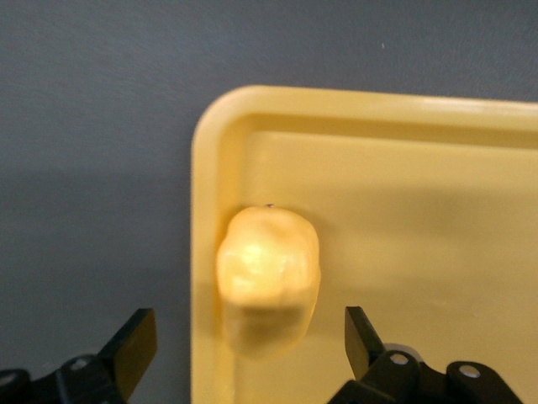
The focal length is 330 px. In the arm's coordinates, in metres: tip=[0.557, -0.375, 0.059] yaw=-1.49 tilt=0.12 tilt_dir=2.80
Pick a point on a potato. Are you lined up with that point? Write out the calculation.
Potato: at (269, 273)
Going straight down, the gripper lands at: (255, 308)
Gap right in the picture ≈ 0.009 m
Gap up in the picture ≈ 0.020 m
Picture right, in the arm's axes = (cos(yaw), sin(yaw)) = (cos(-1.49), sin(-1.49)) = (0.081, -0.997)
Picture up, in the arm's axes = (-sin(yaw), cos(yaw)) = (0.997, 0.081)
Move = gap right × picture right + gap up × picture up = 0.009 × (0.081, -0.997) + 0.020 × (0.997, 0.081) = (0.021, -0.007) m
Goal = tip + move = (0.557, -0.375) + (0.021, -0.007) = (0.578, -0.382) m
Length of the move = √(0.021² + (-0.007)²) = 0.022 m
Lined up (within 0.02 m)? 0.022 ≥ 0.02, so no
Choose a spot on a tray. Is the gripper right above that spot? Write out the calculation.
Tray: at (403, 210)
Going straight down, the gripper lands at: (255, 308)
Gap right in the picture ≈ 0.094 m
Gap up in the picture ≈ 0.047 m
Picture right, in the arm's axes = (cos(yaw), sin(yaw)) = (cos(-1.49), sin(-1.49)) = (0.081, -0.997)
Picture up, in the arm's axes = (-sin(yaw), cos(yaw)) = (0.997, 0.081)
Move = gap right × picture right + gap up × picture up = 0.094 × (0.081, -0.997) + 0.047 × (0.997, 0.081) = (0.054, -0.090) m
Goal = tip + move = (0.557, -0.375) + (0.054, -0.090) = (0.611, -0.465) m
Length of the move = √(0.054² + (-0.090)²) = 0.105 m
Lined up (within 0.02 m)? 0.105 ≥ 0.02, so no
